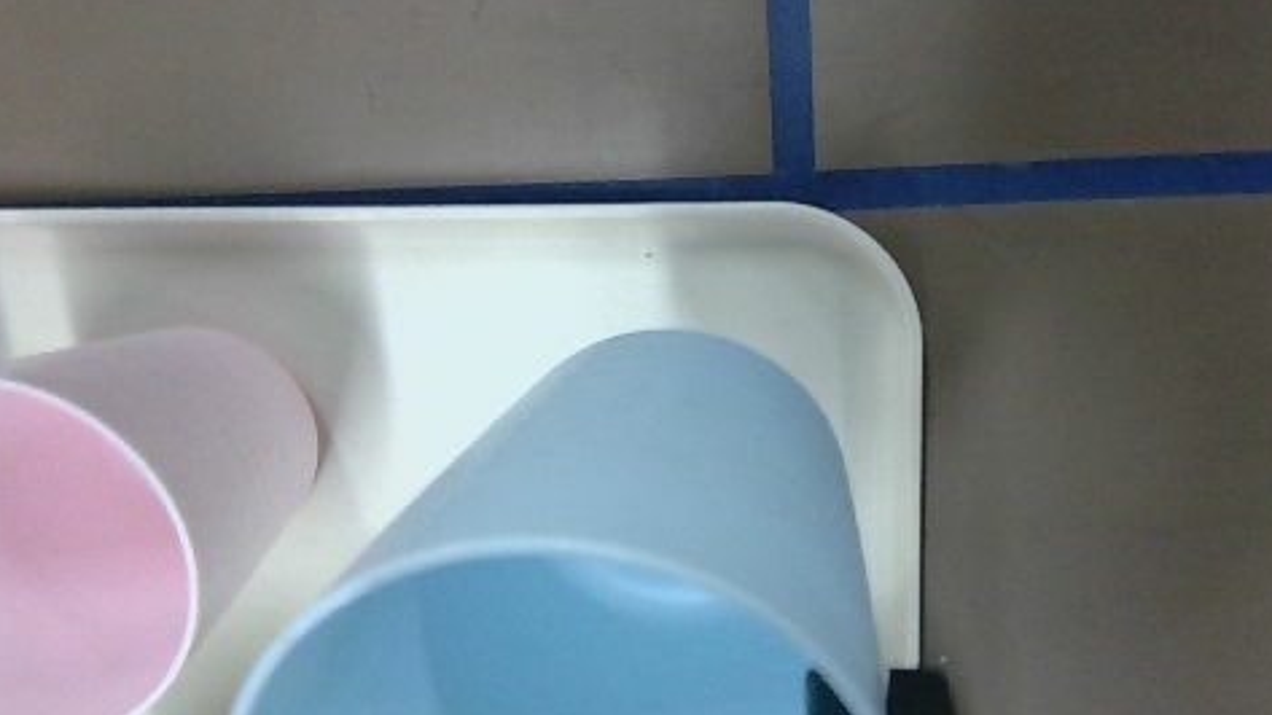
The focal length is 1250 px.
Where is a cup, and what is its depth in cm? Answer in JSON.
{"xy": [560, 665], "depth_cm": 21.1}
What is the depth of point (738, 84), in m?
0.293
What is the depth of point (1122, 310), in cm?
30.2
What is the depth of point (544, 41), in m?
0.292
